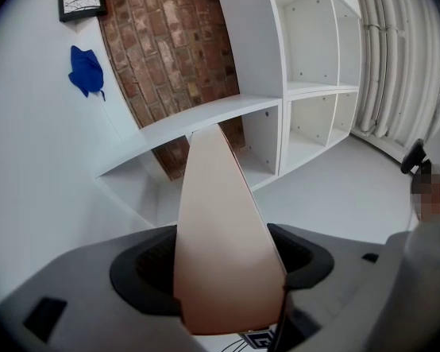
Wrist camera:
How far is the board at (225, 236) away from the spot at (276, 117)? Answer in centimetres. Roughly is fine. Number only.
32
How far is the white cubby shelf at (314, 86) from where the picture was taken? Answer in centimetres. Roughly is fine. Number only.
26
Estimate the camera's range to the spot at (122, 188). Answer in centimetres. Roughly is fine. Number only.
28
